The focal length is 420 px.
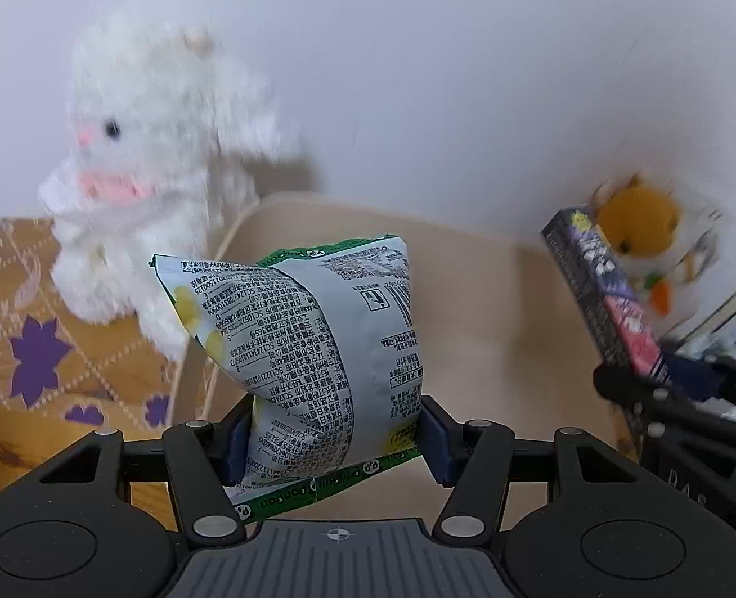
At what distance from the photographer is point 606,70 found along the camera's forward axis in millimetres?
242

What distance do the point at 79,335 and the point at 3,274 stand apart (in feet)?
0.394

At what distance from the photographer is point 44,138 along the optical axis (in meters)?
0.267

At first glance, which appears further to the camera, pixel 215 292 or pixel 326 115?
pixel 326 115

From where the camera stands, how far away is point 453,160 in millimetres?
299

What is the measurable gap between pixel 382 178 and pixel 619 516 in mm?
276

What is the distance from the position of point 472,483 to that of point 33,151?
16.61 inches

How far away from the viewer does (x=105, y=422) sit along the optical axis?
25.5 centimetres

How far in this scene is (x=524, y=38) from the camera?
0.217 m

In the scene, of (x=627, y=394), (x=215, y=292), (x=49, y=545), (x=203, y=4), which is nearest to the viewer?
(x=49, y=545)

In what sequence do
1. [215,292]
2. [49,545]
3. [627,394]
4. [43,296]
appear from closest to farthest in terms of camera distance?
1. [49,545]
2. [215,292]
3. [627,394]
4. [43,296]

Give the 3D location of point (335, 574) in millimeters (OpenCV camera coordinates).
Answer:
(-4, 39, 51)

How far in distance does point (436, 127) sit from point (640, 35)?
18.5cm

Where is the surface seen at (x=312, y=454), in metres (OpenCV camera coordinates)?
(-0.015, 0.043, 0.109)

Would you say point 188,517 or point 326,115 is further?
point 326,115

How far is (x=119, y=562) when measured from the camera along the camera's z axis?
0.045m

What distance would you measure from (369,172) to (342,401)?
8.58 inches

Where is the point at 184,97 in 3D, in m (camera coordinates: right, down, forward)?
(-0.105, -0.119, 0.207)

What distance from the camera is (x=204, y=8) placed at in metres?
0.166

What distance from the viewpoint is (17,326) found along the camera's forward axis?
26.5 centimetres

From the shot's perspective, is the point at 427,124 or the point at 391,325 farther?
the point at 427,124

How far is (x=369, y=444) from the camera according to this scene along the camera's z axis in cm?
11.9

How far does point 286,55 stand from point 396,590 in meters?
0.243
